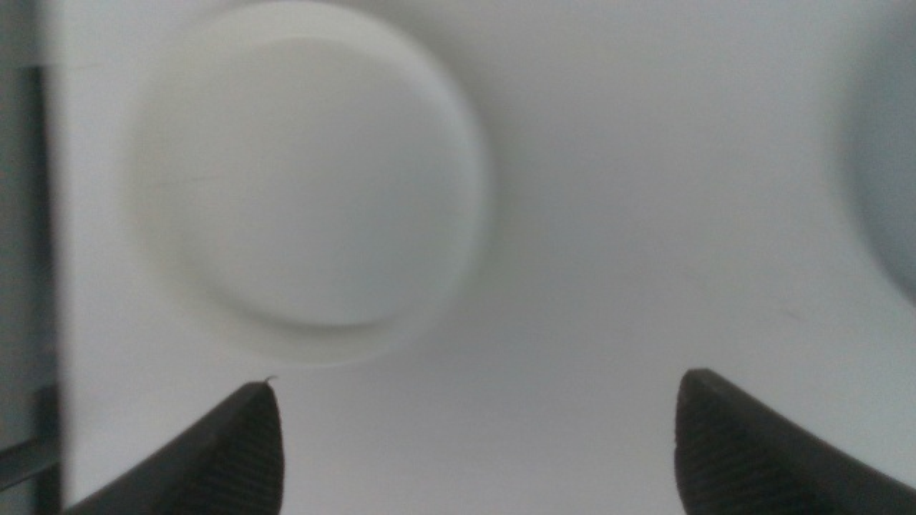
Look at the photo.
Taken left-right from the claw, the white bowl at x=309, y=180 is located 3 inches left.
Moving straight along its axis, the tool tip reaches the level of the white bowl at x=309, y=180 after 9 inches.
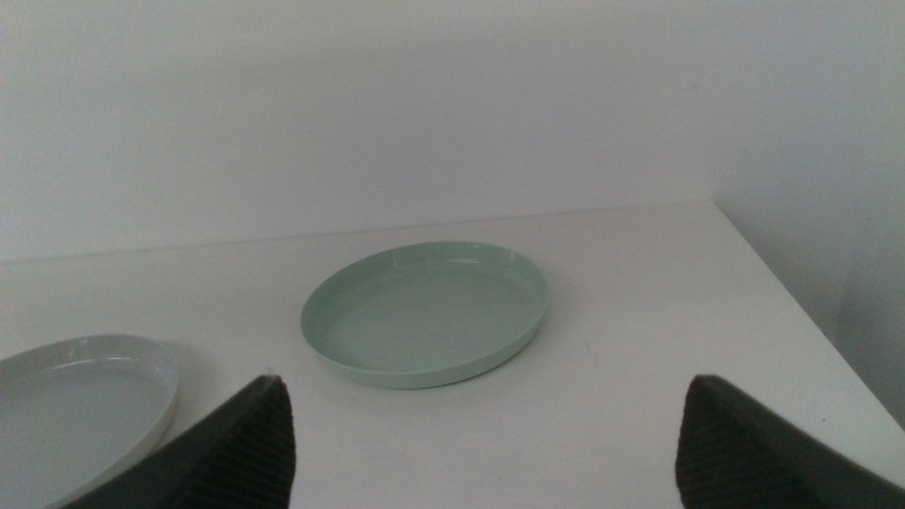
Taken left-right from the claw, the grey bowl at x=71, y=396 is located 11 inches left.
Moving straight along its axis, the tool tip reaches the level of the green bowl at x=426, y=311 after 14 inches.
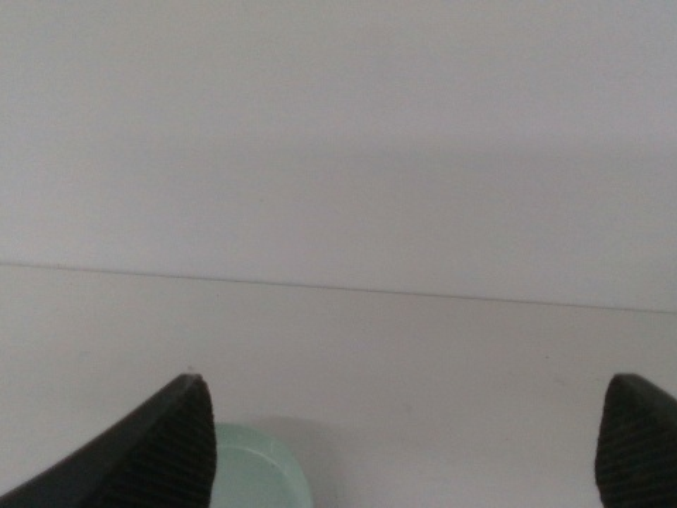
Taken left-right from the claw, the green bowl at x=260, y=473 is located 4 inches left.
Moving straight along its axis, the tool tip reaches the level of the green bowl at x=260, y=473 after 12 inches.
